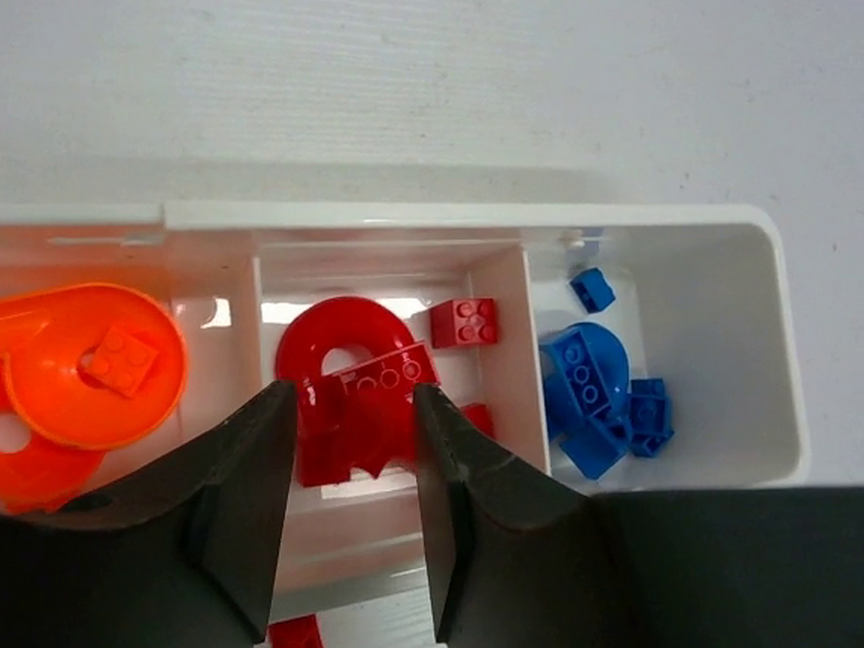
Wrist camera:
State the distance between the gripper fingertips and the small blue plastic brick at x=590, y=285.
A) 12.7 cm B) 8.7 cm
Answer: A
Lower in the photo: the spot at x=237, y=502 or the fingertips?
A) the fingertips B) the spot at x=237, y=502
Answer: B
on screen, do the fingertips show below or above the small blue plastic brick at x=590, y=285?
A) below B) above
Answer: A
